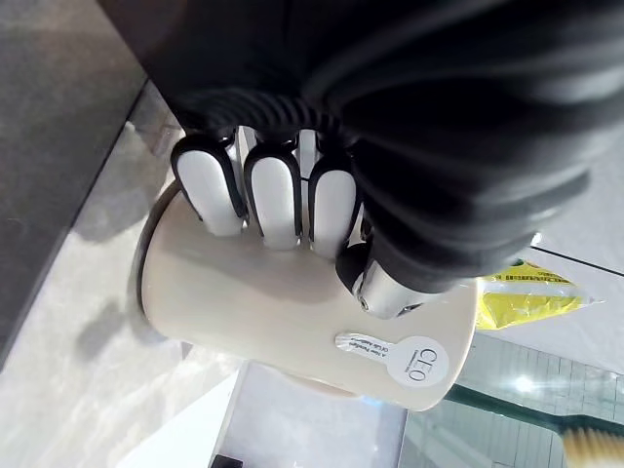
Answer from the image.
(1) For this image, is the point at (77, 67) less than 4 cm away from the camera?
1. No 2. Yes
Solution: 1. No
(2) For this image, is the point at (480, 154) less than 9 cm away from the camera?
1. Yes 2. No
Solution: 1. Yes
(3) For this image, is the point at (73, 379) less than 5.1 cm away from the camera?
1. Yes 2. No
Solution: 2. No
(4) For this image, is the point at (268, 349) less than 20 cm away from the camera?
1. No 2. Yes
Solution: 2. Yes
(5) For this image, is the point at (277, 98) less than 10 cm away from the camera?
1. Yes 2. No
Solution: 1. Yes
